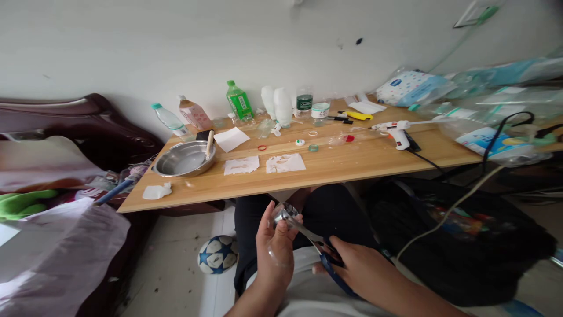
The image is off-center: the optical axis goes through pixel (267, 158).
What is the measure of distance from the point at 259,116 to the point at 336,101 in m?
0.382

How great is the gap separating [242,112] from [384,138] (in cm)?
56.0

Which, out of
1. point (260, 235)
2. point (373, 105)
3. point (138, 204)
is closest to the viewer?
point (260, 235)

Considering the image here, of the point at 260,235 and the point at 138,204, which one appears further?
the point at 138,204

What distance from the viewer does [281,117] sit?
0.531 metres

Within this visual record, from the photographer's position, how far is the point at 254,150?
1.646 ft

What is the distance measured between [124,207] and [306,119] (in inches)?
29.22

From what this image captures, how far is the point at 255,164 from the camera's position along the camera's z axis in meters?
0.450

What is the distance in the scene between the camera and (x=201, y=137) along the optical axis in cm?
69.2

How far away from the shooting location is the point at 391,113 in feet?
1.809

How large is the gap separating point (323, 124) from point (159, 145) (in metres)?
0.913

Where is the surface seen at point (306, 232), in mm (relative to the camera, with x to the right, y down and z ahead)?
(71, 179, 253)

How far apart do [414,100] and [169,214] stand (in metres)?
1.592

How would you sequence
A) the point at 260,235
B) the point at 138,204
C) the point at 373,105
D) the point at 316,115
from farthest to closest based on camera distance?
the point at 373,105 → the point at 316,115 → the point at 138,204 → the point at 260,235

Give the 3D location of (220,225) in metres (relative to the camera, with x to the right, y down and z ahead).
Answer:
(-0.327, 0.633, 0.987)

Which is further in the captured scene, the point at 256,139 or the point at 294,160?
the point at 256,139

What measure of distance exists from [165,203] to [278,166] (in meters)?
0.346

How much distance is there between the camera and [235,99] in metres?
0.574

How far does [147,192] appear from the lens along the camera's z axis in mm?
394

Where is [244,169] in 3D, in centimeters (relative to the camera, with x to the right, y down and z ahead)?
(-7.2, 4.8, 44.2)

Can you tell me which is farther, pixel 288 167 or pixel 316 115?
pixel 316 115

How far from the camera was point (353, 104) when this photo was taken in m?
0.608

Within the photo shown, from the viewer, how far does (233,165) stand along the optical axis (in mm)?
466
